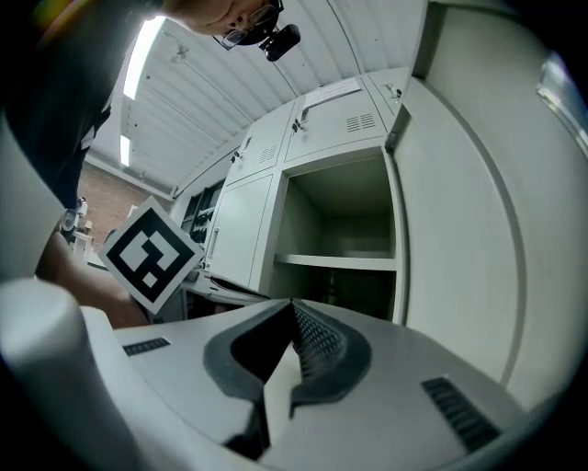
> How much distance separates the camera from the spot at x=273, y=201? Report lengths in mm. Roughly is fine. Spell it out.
three hundred twenty-five millimetres
> How far is the spot at x=198, y=172 from me, looking through this camera? Report lengths in mm. Roughly is fine. Spell it out.
two thousand three hundred seventy millimetres
> For the spot at x=354, y=276 and the spot at x=334, y=141, whose distance to the camera is larger?
the spot at x=354, y=276
> how far is the spot at x=354, y=276 from the spot at x=354, y=257 in real life
Report lengths in mm. Roughly is fine. Spell it out.
eighty-four millimetres
> How far does the spot at x=210, y=239 lie from the point of view of this shot? Report lengths in mm. Roughly is fine. Spell it out.
four hundred forty-eight millimetres
